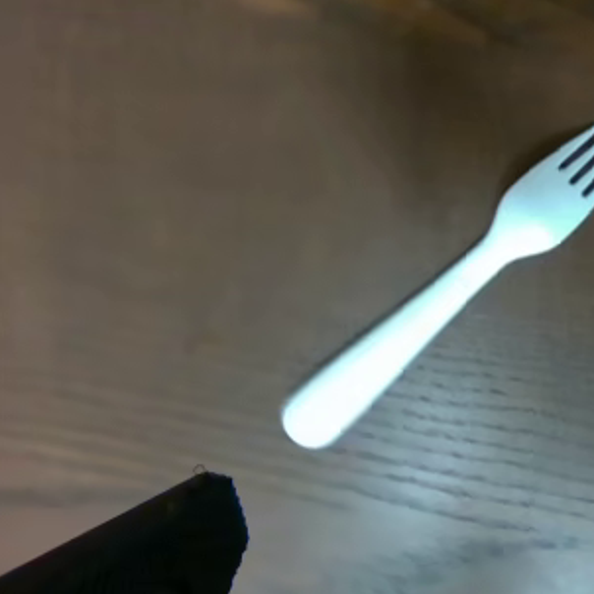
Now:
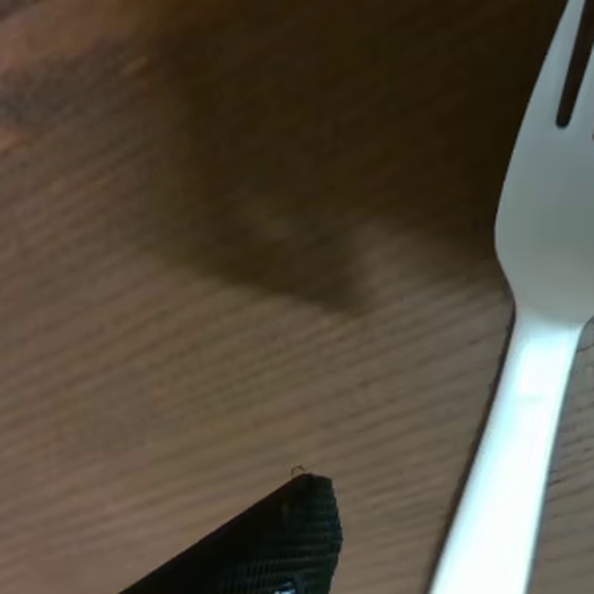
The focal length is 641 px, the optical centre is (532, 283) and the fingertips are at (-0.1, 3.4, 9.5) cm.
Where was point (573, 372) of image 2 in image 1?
[493, 279]
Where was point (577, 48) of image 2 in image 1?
[581, 147]
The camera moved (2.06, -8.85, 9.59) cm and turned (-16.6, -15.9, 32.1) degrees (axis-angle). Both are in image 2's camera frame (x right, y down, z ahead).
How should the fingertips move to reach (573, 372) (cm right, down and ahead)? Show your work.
Same point in image 1: (493, 279)
Lens distortion: small
With the camera's turn undone = (493, 279) rotated by (16.6, 15.9, -32.1) degrees = (617, 67)
Shift in y = 67 - 372 = -305 px
Pixels from centre = 67 - 283 = -216 px
Depth = (focal length * move down - pixels from centre * move ahead) / shift = (641 * (-8.85) - (-216) * 9.59) / (-305) = (-5672.85 - (-2071.44)) / (-305) = -3601.41 / (-305) = 11.8 cm
Right of the camera = (x - centre x) * depth / focal length = (573 - 532) * 11.8 / 641 = 0.8 cm
Down from the camera = (y - centre y) * depth / focal length = (372 - 283) * 11.8 / 641 = 1.6 cm
From the fingertips = (right, down, depth) - fingertips = (0.8, 1.6, 11.8) - (-0.1, 3.4, 9.5) = (0.9, -1.8, 2.3) cm
Between the fingers? no
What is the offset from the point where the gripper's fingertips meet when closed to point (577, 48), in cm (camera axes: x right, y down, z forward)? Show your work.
Same point in image 1: (581, 147)
Lens distortion: small
With the camera's turn undone = (581, 147) rotated by (16.6, 15.9, -32.1) degrees = (624, -129)
Shift in y = -129 - 48 = -177 px
Pixels from centre = -129 - 283 = -412 px
Depth = (focal length * move down - pixels from centre * move ahead) / shift = (641 * (-8.85) - (-412) * 9.59) / (-177) = (-5672.85 - (-3951.08)) / (-177) = -1721.77 / (-177) = 9.7 cm
Right of the camera = (x - centre x) * depth / focal length = (577 - 532) * 9.7 / 641 = 0.7 cm
Down from the camera = (y - centre y) * depth / focal length = (48 - 283) * 9.7 / 641 = -3.6 cm
From the fingertips = (right, down, depth) - fingertips = (0.7, -3.6, 9.7) - (-0.1, 3.4, 9.5) = (0.8, -7.0, 0.2) cm
Between the fingers? no
